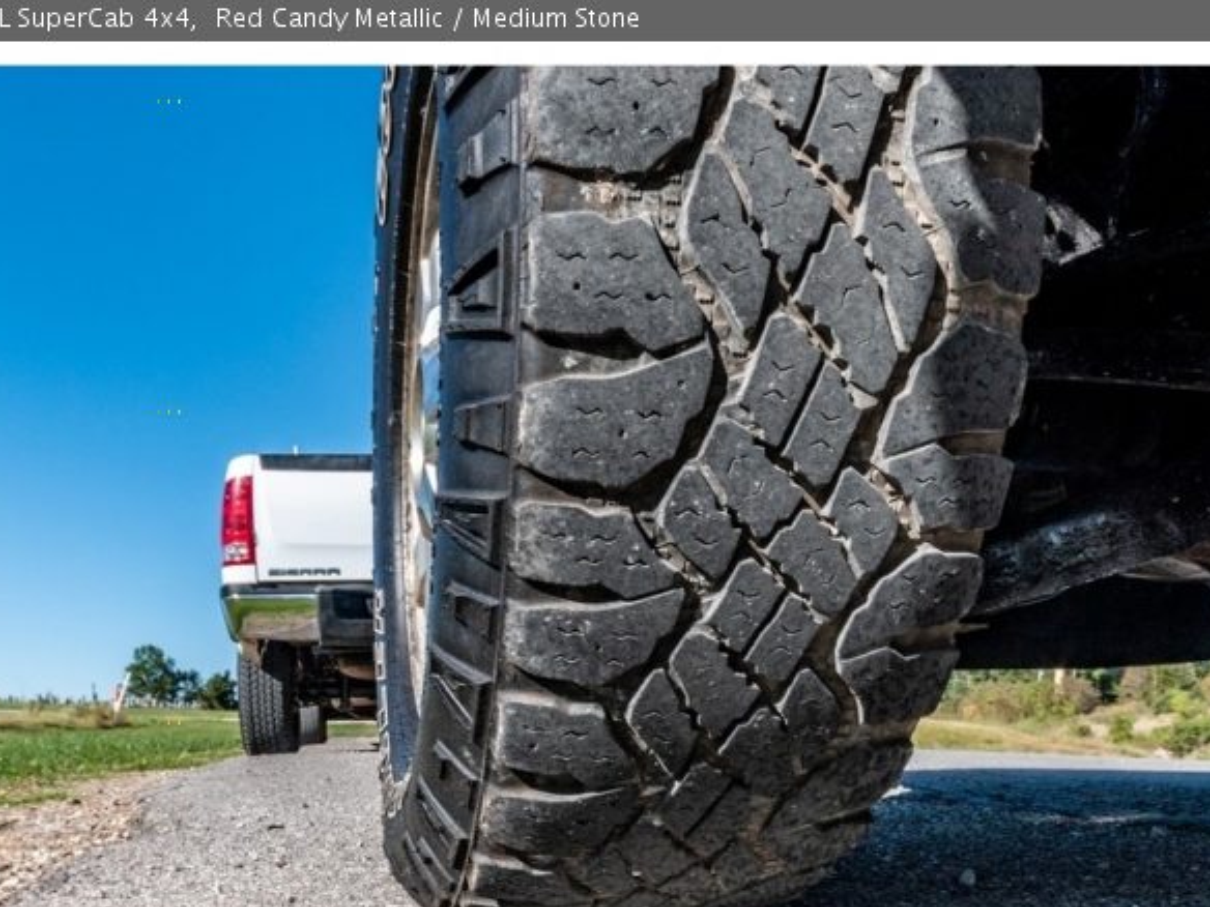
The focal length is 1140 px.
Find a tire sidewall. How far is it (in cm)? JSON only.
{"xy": [390, 398], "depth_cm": 71.5}
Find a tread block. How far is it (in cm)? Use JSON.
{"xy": [612, 419], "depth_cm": 38.8}
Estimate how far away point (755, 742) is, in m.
0.429
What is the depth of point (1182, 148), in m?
0.495
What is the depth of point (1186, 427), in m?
0.553
